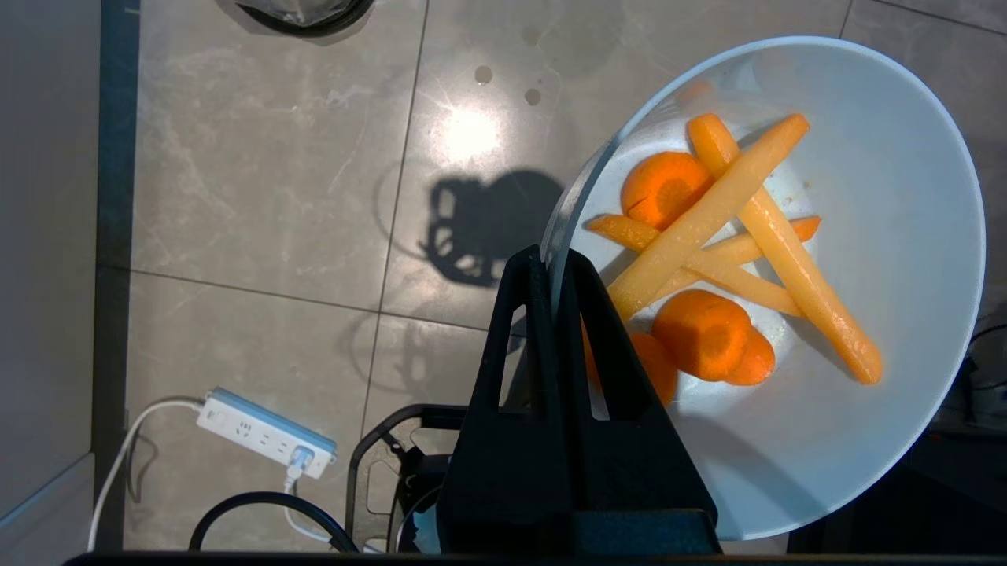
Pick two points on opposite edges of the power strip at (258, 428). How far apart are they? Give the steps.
Physical span ≈ 21.3 cm
Edge pixels: (204, 404), (332, 462)
Span in the image = √((332 − 204)² + (462 − 404)²) = 141 px
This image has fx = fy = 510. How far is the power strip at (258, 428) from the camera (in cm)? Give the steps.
Distance from the camera = focal length × physical span / span in the image = 510 × 21.3 / 141 = 77.0 cm
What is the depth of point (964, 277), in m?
0.13
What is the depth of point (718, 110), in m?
0.15
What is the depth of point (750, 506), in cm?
14.9
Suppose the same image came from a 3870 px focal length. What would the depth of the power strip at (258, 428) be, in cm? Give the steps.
Distance from the camera = focal length × physical span / span in the image = 3870 × 21.3 / 141 = 584.6 cm
